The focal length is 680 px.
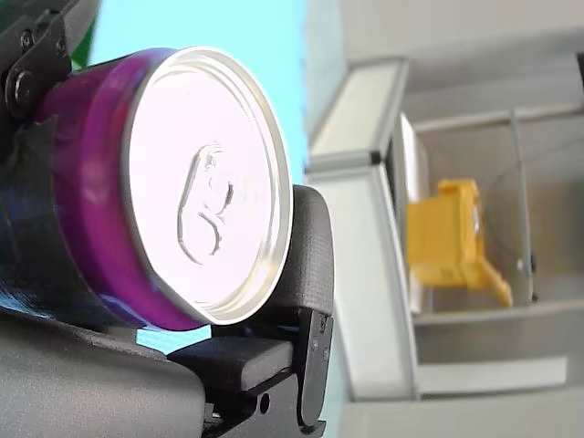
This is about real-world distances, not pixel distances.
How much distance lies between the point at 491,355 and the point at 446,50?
2.991 feet

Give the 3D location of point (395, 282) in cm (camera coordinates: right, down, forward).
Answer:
(30.9, 22.2, 156.4)

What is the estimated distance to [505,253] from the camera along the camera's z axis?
5.713ft

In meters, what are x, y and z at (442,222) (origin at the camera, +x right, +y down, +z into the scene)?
(0.426, 0.080, 1.576)

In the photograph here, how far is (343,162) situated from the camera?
4.829 feet

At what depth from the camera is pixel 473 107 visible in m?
2.034

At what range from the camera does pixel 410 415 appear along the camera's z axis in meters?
1.698

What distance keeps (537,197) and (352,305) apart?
662mm

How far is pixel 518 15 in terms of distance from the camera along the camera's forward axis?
1.786 metres

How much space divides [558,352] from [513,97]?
83.6 cm

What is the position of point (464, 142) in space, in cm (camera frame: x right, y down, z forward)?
(58.6, -13.8, 189.6)

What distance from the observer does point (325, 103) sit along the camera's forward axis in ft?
5.899

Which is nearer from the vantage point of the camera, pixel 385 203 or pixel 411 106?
pixel 385 203

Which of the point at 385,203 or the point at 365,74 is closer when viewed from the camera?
the point at 385,203

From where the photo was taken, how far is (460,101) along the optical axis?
2052 mm

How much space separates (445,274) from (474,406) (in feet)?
1.299

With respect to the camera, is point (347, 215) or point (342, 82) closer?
point (347, 215)

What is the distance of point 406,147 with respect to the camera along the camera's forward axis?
172.7 centimetres

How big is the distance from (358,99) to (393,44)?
0.312 metres

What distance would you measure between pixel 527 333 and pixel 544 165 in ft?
1.627

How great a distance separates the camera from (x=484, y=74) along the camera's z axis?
1.987m
